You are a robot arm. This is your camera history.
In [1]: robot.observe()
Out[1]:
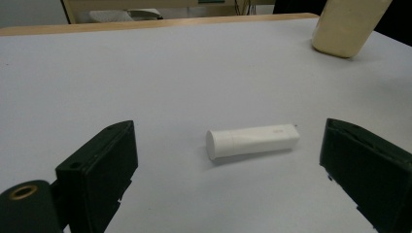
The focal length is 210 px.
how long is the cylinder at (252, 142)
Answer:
9.1 cm
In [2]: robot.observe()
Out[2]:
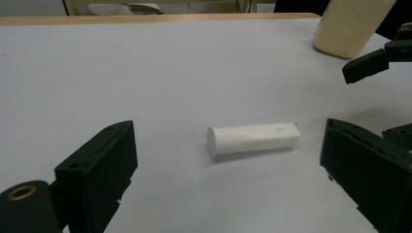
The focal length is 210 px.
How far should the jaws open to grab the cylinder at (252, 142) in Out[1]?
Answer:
2.5 cm
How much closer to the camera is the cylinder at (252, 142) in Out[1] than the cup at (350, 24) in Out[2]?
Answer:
15.6 cm
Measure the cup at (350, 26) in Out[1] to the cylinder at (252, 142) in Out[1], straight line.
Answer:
30.8 cm
